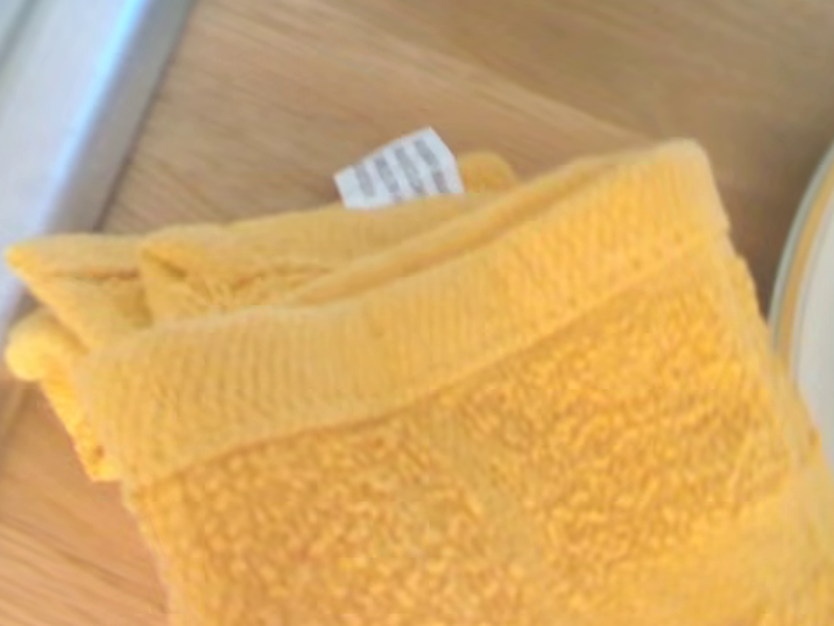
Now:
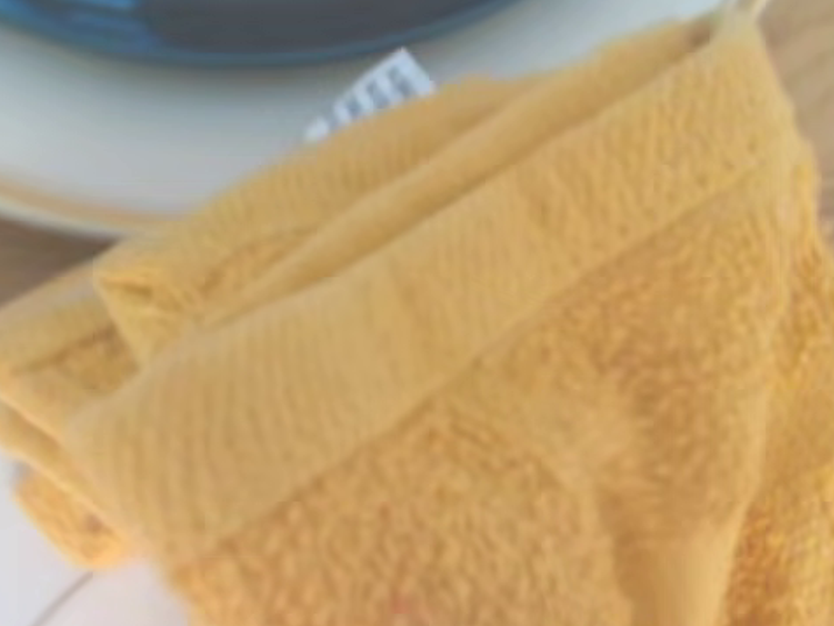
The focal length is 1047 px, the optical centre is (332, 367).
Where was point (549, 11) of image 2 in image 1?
out of view
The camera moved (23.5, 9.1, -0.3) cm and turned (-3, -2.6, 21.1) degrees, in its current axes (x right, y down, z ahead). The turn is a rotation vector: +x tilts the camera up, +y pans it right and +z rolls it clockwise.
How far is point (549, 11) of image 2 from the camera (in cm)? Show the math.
Same point in image 1: out of view, so can't triangulate
Estimated depth ~ 21.8 cm
